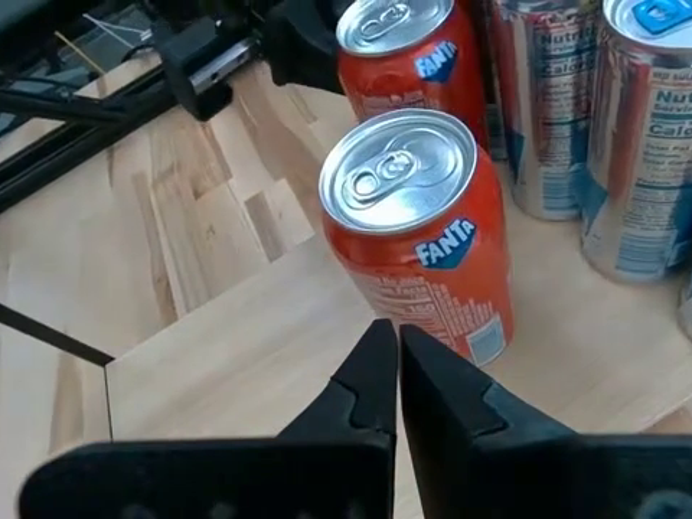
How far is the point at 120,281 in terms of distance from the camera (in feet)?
1.42

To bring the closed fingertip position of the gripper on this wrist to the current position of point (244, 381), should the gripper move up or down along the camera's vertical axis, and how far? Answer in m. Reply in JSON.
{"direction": "down", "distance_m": 0.054}

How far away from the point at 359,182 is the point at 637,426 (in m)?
0.16

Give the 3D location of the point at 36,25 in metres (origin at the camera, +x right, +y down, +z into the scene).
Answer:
(-0.529, -0.401, 0.807)

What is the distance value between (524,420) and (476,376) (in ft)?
0.04

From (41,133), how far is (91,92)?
0.09 meters

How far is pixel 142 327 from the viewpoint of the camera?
1.288ft

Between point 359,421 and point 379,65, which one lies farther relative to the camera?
point 379,65

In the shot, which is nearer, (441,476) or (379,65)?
(441,476)

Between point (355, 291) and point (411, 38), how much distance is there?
0.15 meters

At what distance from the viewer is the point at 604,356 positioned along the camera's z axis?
21.5 cm

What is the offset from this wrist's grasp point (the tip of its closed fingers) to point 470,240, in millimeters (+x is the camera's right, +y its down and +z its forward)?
(27, -25, 43)

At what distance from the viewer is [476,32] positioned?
8.27 inches

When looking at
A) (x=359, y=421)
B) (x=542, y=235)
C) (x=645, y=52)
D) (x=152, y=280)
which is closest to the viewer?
(x=359, y=421)

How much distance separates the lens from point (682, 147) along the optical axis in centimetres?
15.0

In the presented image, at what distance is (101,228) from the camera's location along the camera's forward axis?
1.600 ft

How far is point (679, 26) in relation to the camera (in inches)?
5.06

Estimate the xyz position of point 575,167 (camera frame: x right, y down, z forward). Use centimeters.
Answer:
(11.2, -4.5, 22.2)

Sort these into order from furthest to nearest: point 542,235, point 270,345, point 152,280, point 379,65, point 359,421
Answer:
point 152,280, point 270,345, point 542,235, point 379,65, point 359,421

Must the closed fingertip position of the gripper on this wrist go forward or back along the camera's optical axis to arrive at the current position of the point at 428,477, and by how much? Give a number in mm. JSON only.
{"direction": "back", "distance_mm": 31}

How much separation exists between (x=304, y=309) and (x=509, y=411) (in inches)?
9.13

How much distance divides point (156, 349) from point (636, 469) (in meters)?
0.32

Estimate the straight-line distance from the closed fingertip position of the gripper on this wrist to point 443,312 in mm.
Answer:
68

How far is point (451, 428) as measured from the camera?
65 mm

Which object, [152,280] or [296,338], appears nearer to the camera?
[296,338]

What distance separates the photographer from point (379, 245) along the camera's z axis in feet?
0.48

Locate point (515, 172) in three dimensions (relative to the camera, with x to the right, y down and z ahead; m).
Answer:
(0.092, -0.047, 0.249)
